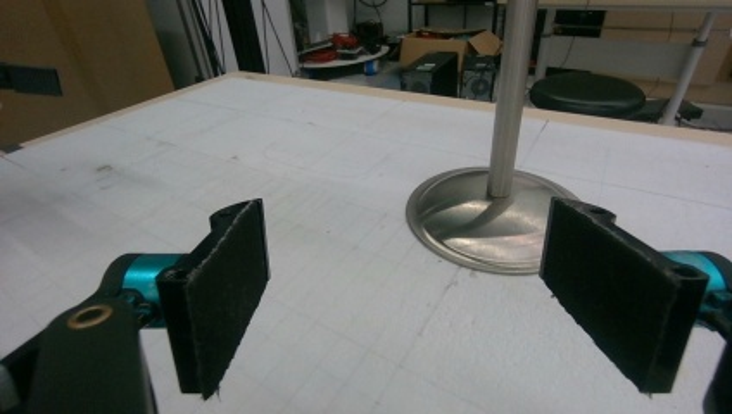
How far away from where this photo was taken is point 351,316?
0.774 feet

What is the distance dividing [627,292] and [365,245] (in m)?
0.226

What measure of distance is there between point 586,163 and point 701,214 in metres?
0.104

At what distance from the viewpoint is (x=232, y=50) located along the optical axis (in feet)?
4.890

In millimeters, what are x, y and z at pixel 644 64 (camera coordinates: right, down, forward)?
(1237, -629, 1651)

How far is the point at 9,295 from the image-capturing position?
0.273 metres

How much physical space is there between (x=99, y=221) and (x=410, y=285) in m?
0.296

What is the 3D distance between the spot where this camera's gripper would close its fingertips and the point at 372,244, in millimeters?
182

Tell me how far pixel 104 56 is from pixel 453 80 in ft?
5.490

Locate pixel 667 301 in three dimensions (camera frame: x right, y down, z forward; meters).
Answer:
(0.050, 0.016, 0.061)

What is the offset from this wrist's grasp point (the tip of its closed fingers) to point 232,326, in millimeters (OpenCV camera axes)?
(-37, 19, -34)

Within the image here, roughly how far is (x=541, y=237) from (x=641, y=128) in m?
0.266

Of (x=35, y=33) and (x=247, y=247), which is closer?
(x=247, y=247)

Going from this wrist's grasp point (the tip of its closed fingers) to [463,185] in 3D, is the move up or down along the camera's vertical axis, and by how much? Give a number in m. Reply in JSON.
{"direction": "up", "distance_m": 0.025}

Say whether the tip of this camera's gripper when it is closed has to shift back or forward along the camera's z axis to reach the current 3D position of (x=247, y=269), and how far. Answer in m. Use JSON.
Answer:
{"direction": "back", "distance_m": 0.026}

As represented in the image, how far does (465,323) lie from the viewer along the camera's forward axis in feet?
0.741

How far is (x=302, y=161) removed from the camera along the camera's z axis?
41.9cm

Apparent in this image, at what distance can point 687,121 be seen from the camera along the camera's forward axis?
184.5cm

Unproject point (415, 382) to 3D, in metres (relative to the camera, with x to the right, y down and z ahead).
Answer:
(0.026, 0.093, 0.198)

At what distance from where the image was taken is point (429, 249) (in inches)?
11.16

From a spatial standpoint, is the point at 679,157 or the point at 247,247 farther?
the point at 679,157

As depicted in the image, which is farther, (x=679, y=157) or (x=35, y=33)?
(x=35, y=33)

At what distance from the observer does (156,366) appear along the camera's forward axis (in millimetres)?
215

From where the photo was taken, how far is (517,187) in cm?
32.4

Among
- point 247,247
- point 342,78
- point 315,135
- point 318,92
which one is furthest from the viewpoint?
point 342,78

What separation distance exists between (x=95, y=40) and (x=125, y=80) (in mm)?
192

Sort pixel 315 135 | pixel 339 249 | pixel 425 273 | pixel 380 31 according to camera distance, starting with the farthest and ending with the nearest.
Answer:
1. pixel 380 31
2. pixel 315 135
3. pixel 339 249
4. pixel 425 273
